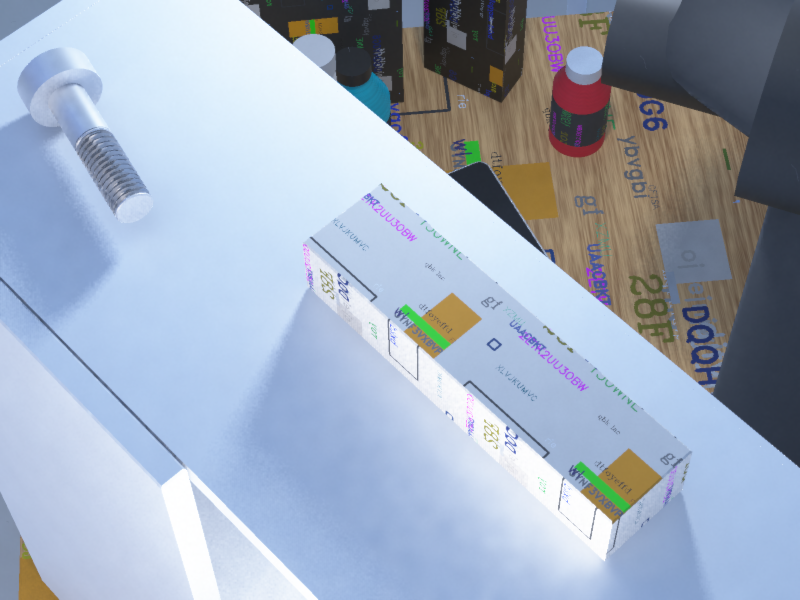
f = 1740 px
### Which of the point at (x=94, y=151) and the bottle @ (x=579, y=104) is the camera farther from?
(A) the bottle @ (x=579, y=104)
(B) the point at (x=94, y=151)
A

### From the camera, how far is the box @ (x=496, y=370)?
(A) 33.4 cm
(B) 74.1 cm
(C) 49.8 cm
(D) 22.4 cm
B

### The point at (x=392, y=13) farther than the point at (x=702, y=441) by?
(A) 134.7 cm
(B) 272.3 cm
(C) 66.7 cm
C

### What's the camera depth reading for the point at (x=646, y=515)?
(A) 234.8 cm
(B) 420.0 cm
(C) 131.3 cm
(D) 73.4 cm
D

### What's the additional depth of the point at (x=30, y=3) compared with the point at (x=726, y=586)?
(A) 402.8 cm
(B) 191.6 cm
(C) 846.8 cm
B

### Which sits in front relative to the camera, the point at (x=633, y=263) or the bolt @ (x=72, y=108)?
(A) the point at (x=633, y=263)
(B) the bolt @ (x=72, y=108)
B

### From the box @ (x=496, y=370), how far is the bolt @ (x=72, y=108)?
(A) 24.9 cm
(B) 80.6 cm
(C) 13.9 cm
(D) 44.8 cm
A

